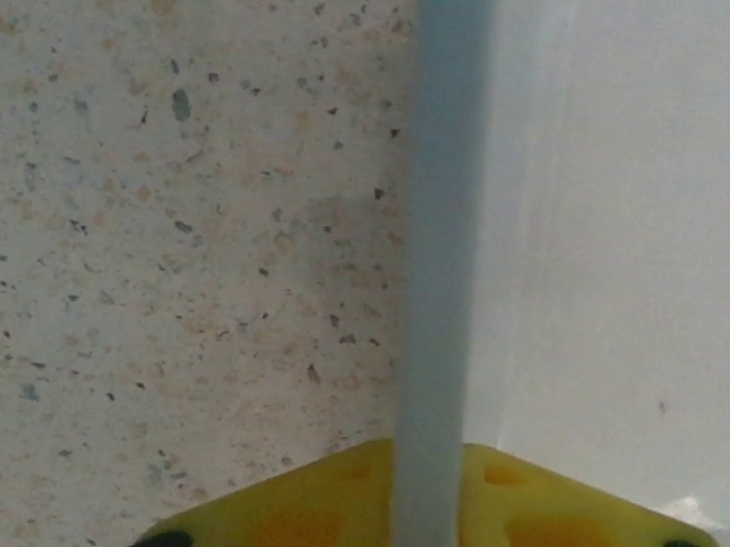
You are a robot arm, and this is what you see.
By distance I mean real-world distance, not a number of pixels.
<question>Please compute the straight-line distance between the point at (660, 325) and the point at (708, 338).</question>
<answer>Looks like 0.4 in.</answer>
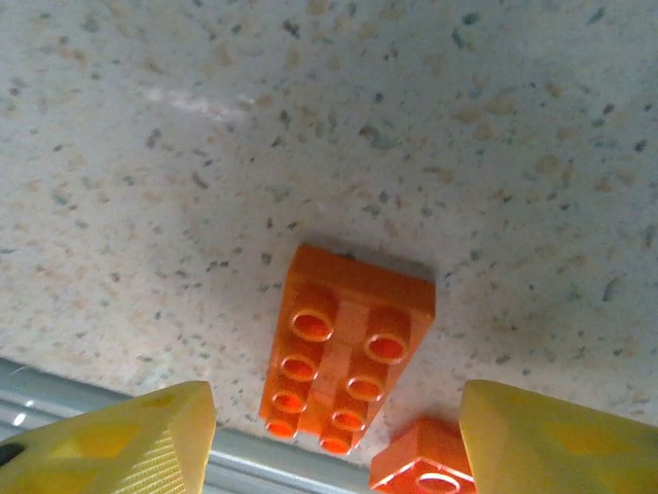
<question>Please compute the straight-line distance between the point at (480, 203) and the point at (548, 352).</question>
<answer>Looks like 1.8 in.</answer>
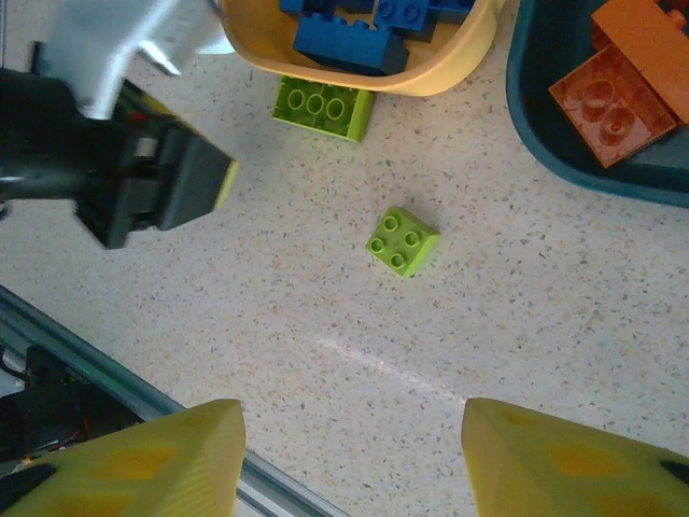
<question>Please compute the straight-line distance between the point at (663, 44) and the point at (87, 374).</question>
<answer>Looks like 21.9 in.</answer>
